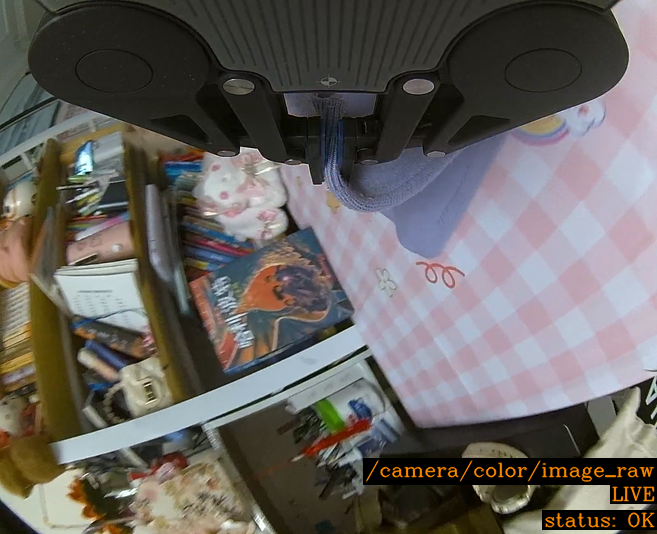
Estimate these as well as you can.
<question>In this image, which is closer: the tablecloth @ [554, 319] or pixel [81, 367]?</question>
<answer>tablecloth @ [554, 319]</answer>
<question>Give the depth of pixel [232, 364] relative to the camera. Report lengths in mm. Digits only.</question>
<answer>444</answer>
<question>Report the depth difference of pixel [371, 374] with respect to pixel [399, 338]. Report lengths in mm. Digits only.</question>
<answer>132</answer>
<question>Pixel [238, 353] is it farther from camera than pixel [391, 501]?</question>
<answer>yes</answer>
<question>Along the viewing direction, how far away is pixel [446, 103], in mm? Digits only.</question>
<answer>70</answer>
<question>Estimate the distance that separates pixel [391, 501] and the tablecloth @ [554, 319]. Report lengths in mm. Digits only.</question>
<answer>289</answer>
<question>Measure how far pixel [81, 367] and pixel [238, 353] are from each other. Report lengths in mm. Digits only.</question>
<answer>371</answer>
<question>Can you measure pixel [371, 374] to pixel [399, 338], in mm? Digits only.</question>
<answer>171</answer>
